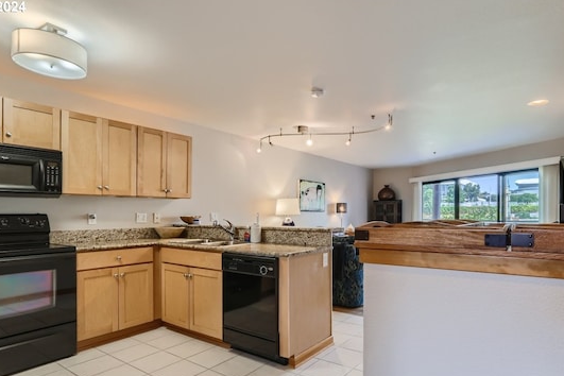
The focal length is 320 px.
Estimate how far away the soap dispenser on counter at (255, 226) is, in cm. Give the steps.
Edge pixels: (257, 212), (256, 243)
Actual size ≈ 31.4 cm
Apparent size = √((257 - 256)² + (243 - 212)²) = 31 px
Depth = focal length × actual size / apparent size = 320 × 31.4 / 31 = 324.1 cm
